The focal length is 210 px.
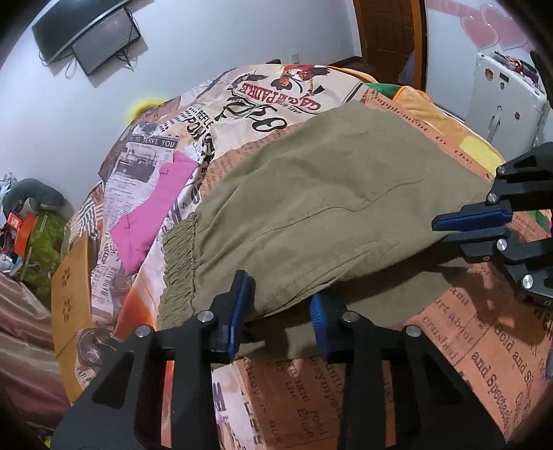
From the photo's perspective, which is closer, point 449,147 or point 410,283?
point 410,283

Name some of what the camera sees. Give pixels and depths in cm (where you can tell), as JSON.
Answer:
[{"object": "pink garment", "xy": [145, 221], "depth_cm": 36.2}, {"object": "newspaper-print bedspread", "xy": [484, 339]}, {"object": "gathered elastic waistband", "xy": [179, 256], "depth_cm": 19.2}]

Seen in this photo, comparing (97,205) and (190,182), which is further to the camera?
(97,205)

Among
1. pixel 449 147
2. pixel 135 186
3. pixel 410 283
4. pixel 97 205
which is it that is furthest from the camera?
pixel 97 205

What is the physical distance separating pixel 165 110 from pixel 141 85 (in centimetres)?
81.2

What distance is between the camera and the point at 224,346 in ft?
0.211

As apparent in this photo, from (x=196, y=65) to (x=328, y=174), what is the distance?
145.0cm

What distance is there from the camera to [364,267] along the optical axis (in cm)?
11.8

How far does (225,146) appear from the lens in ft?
1.132

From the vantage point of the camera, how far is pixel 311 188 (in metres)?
0.192

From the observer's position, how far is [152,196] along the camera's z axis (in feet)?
1.371

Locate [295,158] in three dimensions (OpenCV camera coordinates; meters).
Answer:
(0.018, -0.068, 0.218)

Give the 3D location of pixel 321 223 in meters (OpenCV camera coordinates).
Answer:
(0.032, 0.000, 0.155)

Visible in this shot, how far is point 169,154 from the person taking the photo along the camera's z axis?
0.483 metres

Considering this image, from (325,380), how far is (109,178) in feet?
2.347

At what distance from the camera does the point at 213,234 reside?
0.622 ft

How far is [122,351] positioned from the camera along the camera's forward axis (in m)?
0.049

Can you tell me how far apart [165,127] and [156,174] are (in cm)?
14.4
